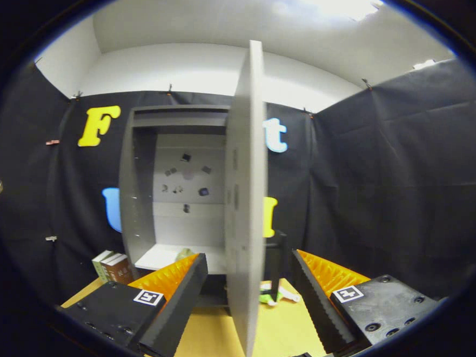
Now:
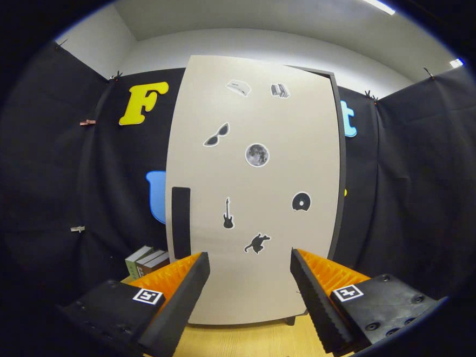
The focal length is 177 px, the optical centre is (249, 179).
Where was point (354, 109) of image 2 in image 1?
[287, 125]
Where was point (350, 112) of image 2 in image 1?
[282, 128]
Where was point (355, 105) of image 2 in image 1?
[289, 120]
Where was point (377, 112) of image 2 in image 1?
[312, 125]
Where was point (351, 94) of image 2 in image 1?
[286, 111]
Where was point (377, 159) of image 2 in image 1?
[309, 170]
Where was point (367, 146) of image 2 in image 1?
[299, 158]
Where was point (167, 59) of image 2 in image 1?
[123, 78]
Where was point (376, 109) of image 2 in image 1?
[311, 123]
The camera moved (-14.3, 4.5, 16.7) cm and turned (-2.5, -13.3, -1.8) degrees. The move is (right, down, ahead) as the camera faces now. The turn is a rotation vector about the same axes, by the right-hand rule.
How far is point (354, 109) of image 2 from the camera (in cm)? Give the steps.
In image 1: (287, 125)
Lens distortion: too large to triangulate
Depth ≈ 101.9 cm
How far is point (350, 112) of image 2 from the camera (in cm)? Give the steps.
In image 1: (282, 128)
Lens distortion: too large to triangulate
Depth ≈ 101.4 cm
